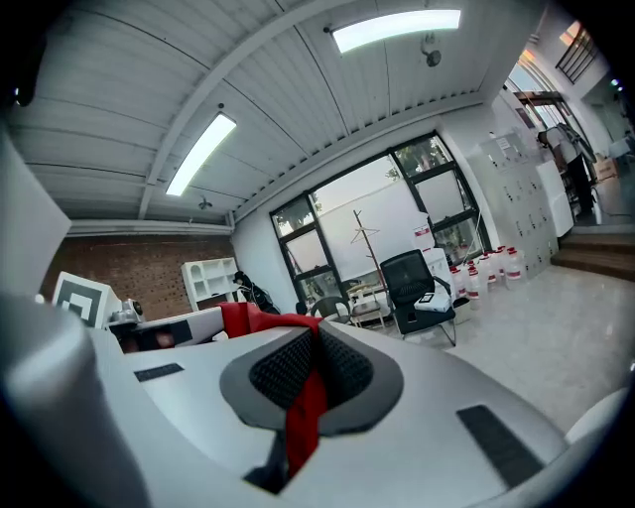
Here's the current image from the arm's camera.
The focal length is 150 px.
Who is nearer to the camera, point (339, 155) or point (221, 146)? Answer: point (221, 146)
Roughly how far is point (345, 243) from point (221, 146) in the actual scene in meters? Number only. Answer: 2.26
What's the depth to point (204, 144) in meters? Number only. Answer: 0.97
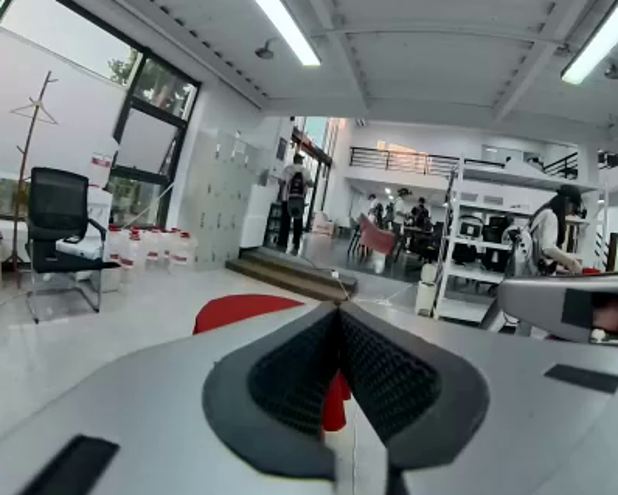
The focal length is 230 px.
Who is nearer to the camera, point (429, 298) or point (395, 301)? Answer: point (429, 298)
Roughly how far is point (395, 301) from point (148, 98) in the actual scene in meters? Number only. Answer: 4.13
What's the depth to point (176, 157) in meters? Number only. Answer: 2.87
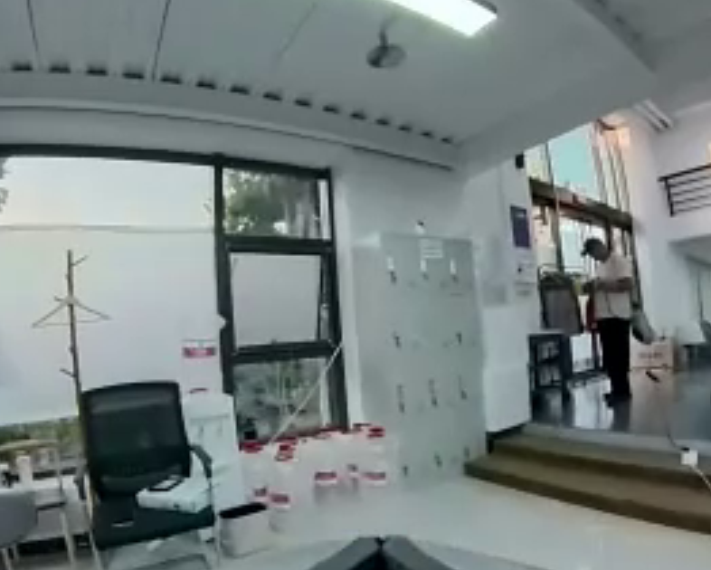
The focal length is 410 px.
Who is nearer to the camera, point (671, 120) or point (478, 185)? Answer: point (478, 185)
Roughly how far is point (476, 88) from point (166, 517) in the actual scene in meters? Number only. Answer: 3.21
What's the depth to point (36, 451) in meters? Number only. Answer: 1.90
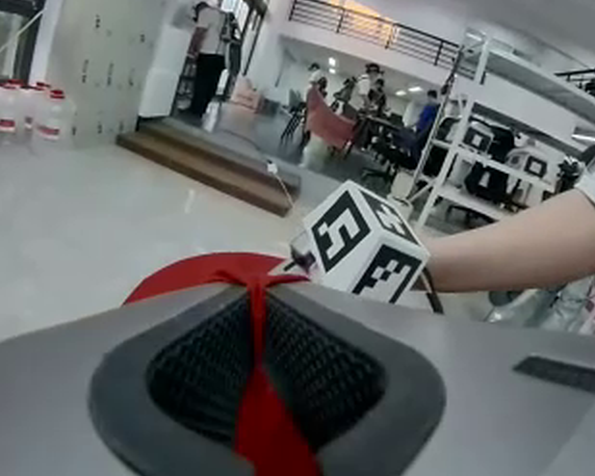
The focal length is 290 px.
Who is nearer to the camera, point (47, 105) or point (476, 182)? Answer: point (47, 105)
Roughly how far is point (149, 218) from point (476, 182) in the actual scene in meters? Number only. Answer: 3.19
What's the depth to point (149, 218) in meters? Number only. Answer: 1.66
